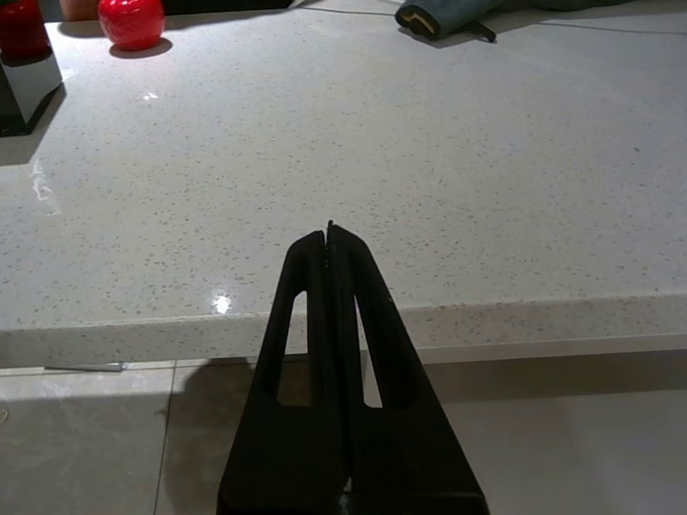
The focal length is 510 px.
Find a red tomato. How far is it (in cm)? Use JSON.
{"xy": [131, 11], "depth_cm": 58.9}
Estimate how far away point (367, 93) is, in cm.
50.5
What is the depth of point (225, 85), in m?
0.531
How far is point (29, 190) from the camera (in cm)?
41.0
